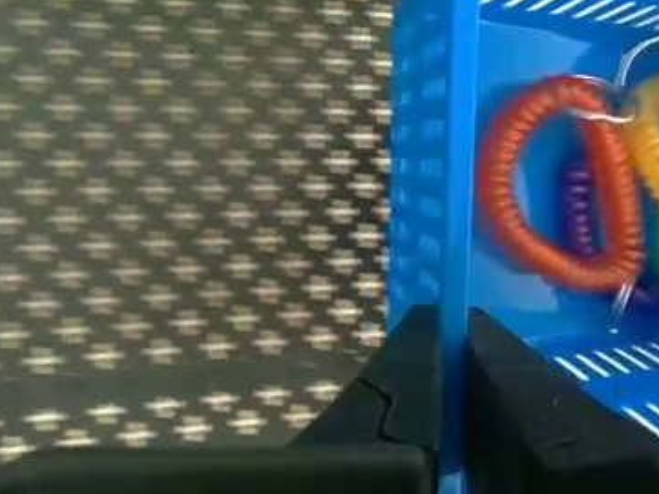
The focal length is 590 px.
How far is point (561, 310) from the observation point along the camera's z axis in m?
0.20

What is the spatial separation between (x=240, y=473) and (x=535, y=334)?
6.98 inches

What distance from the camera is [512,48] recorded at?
0.19 meters

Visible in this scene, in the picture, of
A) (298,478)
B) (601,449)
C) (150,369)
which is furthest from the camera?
(150,369)

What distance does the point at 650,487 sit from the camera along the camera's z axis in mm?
37

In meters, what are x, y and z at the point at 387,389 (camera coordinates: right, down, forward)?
(0.007, 0.017, 0.072)

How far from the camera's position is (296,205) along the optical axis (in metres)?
0.30

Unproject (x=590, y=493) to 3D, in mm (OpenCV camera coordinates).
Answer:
(21, 20, 46)

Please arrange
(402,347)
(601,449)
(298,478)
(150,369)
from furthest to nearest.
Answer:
(150,369) → (402,347) → (601,449) → (298,478)

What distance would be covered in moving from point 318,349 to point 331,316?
1.7 centimetres

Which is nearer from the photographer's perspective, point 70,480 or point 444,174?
point 70,480

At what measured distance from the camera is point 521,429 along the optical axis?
0.06 m

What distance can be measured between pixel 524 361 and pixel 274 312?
227mm

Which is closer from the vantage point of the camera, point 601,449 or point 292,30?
point 601,449

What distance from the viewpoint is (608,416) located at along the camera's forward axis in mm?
63

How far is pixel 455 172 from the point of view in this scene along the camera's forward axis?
3.52 inches

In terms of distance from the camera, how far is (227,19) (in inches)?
11.54

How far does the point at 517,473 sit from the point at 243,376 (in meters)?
0.24

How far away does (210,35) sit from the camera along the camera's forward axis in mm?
292

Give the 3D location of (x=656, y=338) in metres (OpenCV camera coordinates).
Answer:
(0.114, 0.032, 0.196)

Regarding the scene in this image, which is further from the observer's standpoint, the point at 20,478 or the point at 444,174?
the point at 444,174

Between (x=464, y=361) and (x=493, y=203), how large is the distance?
10.3 cm

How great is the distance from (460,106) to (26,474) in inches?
2.89
